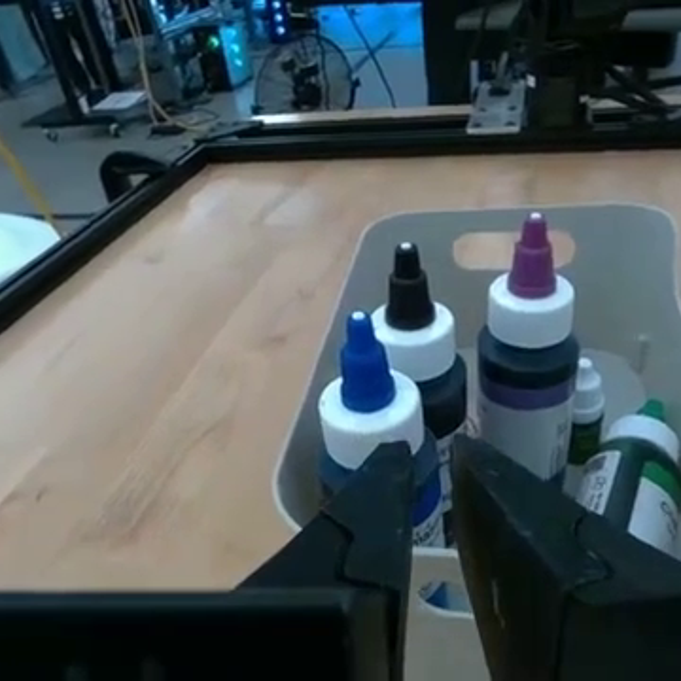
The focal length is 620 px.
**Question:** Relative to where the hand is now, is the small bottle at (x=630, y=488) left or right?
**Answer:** Looks like right.

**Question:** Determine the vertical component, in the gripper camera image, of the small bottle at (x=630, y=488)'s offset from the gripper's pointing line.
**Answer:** The small bottle at (x=630, y=488) is 58 mm down.

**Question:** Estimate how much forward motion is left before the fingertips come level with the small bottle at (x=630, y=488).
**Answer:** About 78 mm, forward only.

